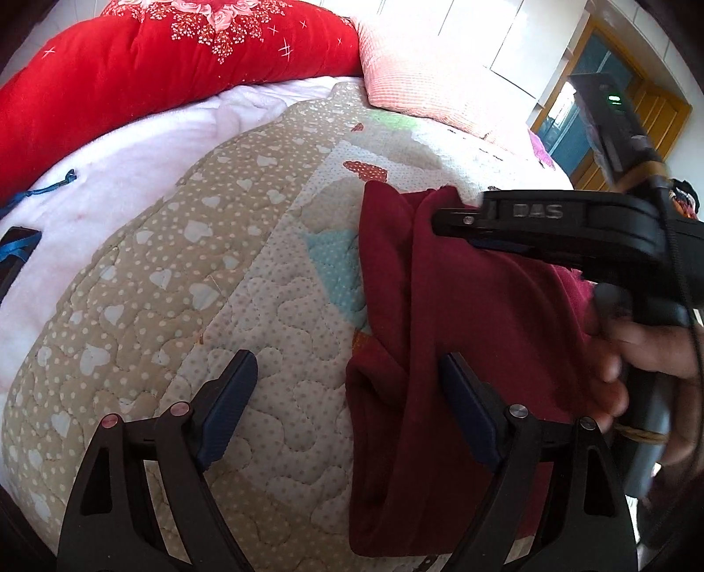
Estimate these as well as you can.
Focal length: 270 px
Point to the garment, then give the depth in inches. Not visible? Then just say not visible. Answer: (461,317), 6 inches
